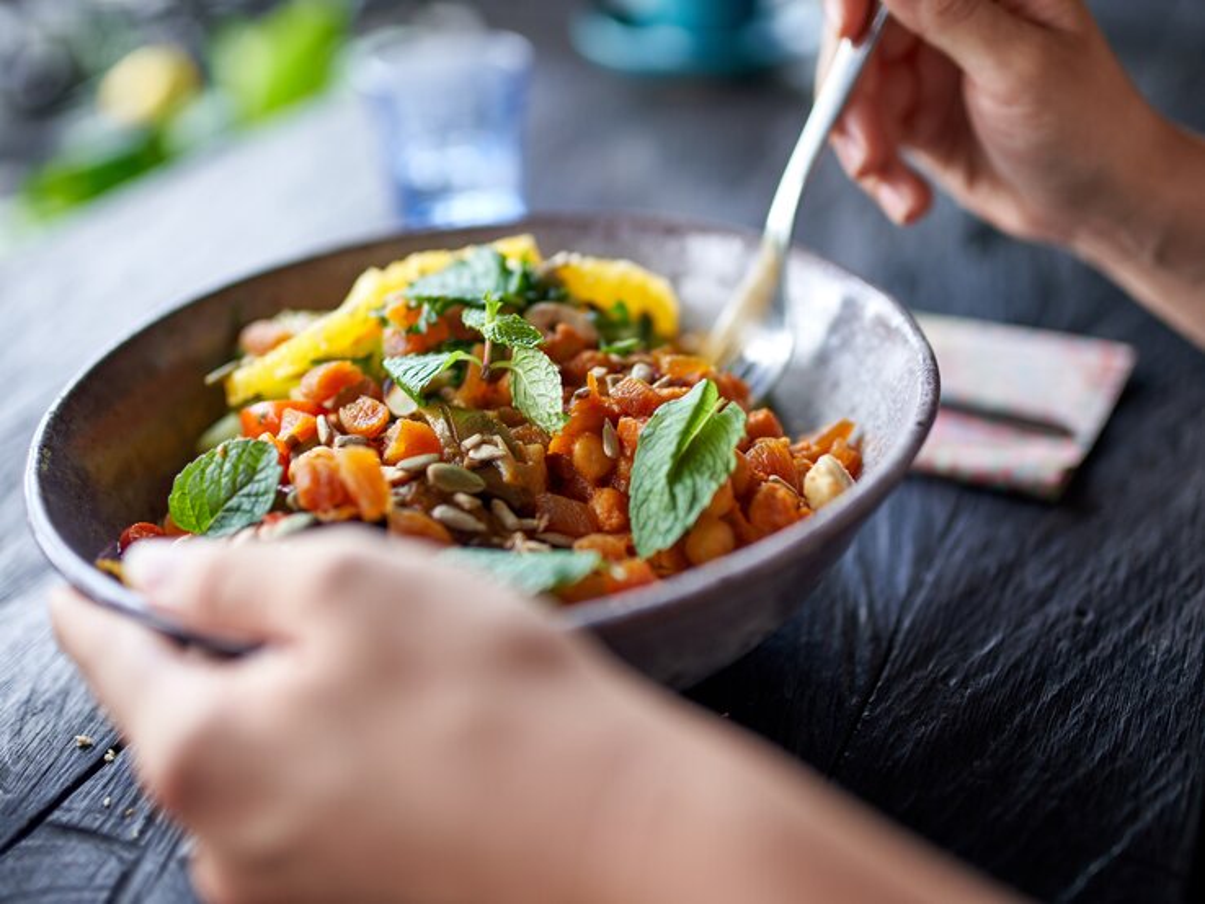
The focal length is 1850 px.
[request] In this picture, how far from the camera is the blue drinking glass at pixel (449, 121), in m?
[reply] The depth is 0.790 m.
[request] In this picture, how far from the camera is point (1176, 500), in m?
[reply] The depth is 0.543 m.
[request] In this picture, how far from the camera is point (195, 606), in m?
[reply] The depth is 0.382 m.
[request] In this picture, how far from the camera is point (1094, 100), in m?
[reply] The depth is 0.566 m.
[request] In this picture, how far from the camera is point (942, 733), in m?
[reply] The depth is 0.457 m.
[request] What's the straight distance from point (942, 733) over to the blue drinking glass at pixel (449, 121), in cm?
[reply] Close to 42.1 cm.
